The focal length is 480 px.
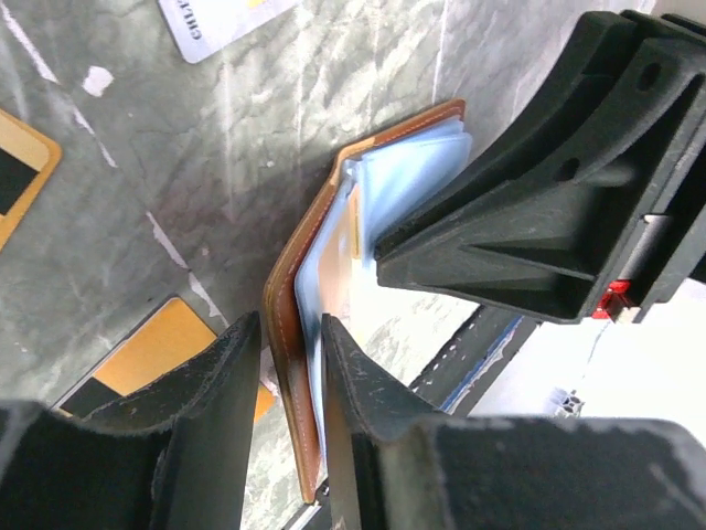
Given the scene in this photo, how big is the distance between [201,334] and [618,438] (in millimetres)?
150

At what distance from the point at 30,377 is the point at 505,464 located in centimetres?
13.9

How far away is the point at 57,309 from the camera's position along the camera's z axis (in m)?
0.124

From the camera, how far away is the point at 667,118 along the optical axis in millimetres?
148

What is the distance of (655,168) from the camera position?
15.3cm

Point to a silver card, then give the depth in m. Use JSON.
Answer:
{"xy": [218, 22], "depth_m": 0.123}

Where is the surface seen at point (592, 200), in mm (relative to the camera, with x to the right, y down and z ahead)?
(84, -23, 175)

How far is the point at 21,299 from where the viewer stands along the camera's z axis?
0.116 meters

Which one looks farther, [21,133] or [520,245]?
[520,245]

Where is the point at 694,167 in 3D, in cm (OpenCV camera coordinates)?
(10.9, -3.1, 16.3)

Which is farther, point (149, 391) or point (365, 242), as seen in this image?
point (365, 242)

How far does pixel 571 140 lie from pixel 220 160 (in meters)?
0.115

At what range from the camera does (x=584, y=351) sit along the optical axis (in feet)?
2.453

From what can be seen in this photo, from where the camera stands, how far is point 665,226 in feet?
0.557

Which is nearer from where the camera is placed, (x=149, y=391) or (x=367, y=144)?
(x=149, y=391)

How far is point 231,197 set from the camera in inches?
5.99

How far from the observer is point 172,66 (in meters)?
0.121
